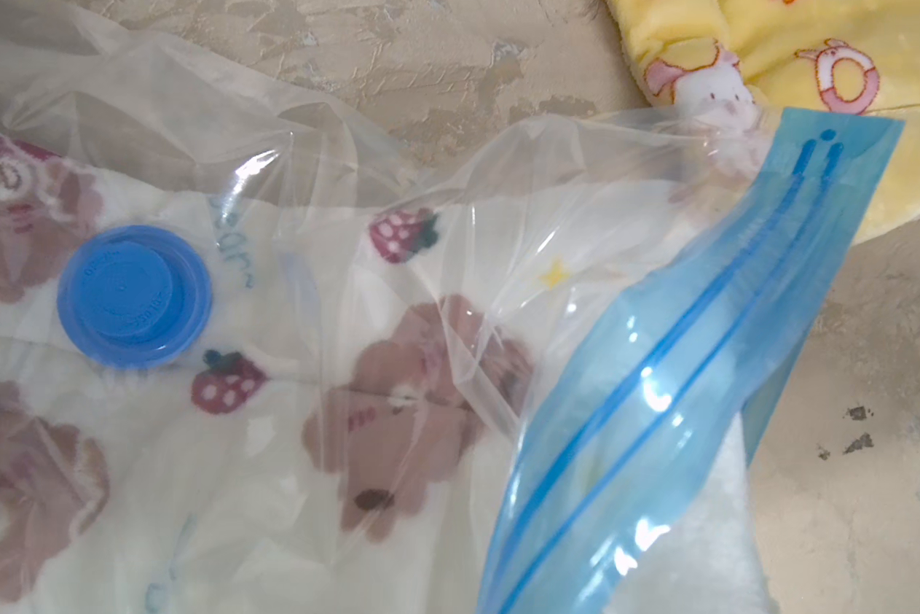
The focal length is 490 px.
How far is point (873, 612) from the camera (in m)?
0.279
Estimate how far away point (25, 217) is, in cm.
20.2
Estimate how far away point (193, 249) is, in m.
0.217
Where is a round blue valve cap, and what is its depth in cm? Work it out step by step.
Position in the image: (132, 288)
Opposite edges: (134, 225), (134, 368)
Apparent span = 368 - 225 = 143 px
Physical span: about 5.9 cm
Depth = focal length * physical span / apparent span = 490 * 5.9 / 143 = 20.2 cm
